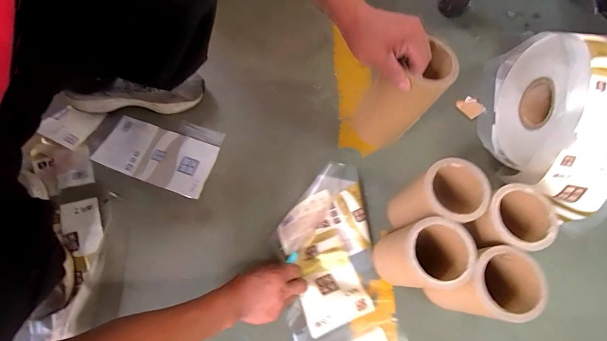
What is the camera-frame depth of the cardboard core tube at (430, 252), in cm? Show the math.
Edge pixels: (372, 254), (477, 253)
True size parallel to the image plane ≈ 17.1 cm
Size in the image = √((477 − 372)² + (254 − 253)²) = 105 px
Focal length ≈ 310 px
Distance = focal length × true size / size in the image = 310 × 17.1 / 105 = 50.5 cm
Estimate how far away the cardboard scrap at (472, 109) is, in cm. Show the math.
Edge pixels: (458, 100), (477, 116)
True size parallel to the image plane ≈ 5.8 cm
Size in the image = √((477 − 458)² + (116 − 100)²) = 25 px
Distance = focal length × true size / size in the image = 310 × 5.8 / 25 = 71.9 cm
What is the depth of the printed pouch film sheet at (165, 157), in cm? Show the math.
Edge pixels: (111, 132), (212, 169)
True size parallel to the image plane ≈ 22.7 cm
Size in the image = √((212 − 111)² + (169 − 132)²) = 108 px
Distance = focal length × true size / size in the image = 310 × 22.7 / 108 = 65.2 cm
